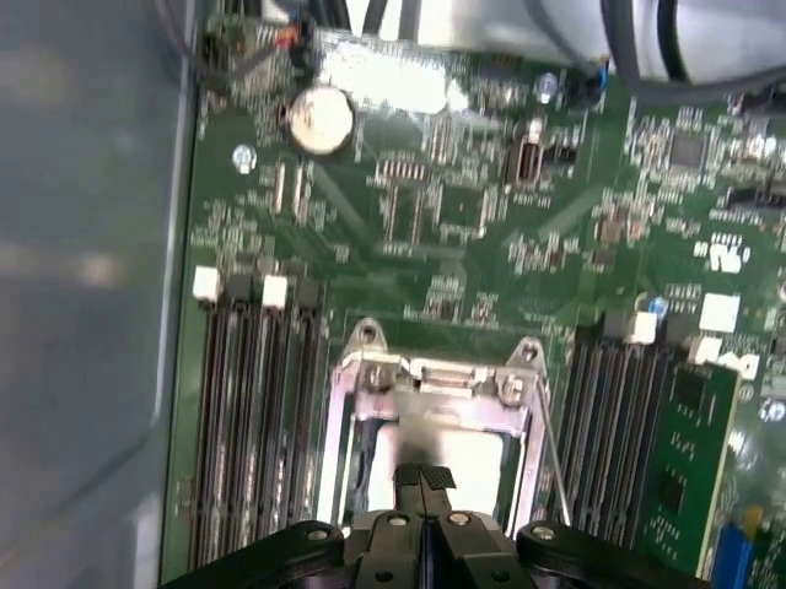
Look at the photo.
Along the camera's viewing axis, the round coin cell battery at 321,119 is 15.3cm out.
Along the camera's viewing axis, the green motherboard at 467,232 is 16.5cm out.
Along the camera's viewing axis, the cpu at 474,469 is 16.6cm out.
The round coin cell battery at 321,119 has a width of 2.2cm.
